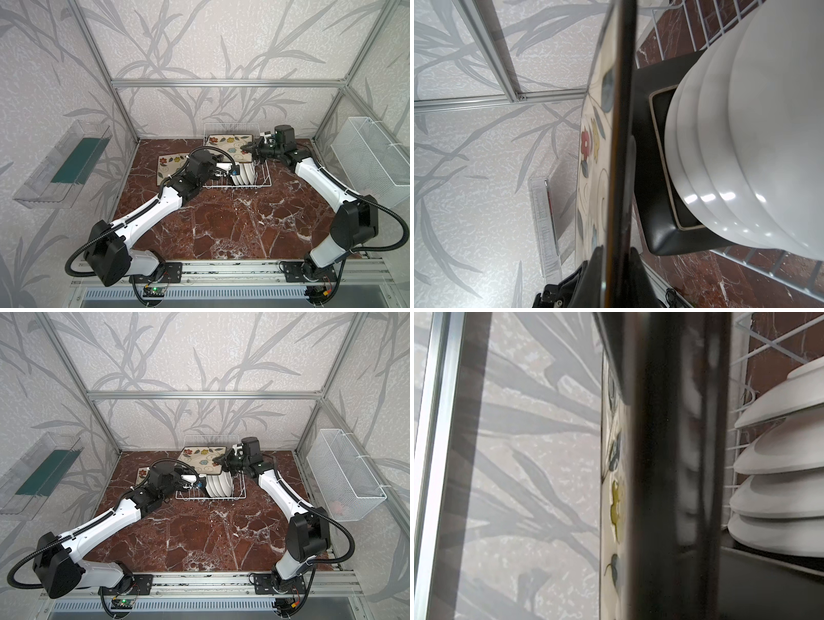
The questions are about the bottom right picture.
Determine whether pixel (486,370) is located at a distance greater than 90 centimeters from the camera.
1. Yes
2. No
2

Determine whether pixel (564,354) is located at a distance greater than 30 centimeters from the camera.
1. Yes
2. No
1

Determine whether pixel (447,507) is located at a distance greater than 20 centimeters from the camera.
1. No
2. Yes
2

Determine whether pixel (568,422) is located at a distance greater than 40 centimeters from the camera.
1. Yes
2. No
1

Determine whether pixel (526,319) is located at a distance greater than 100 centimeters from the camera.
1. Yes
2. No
2

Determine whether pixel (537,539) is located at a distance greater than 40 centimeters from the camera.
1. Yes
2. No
1

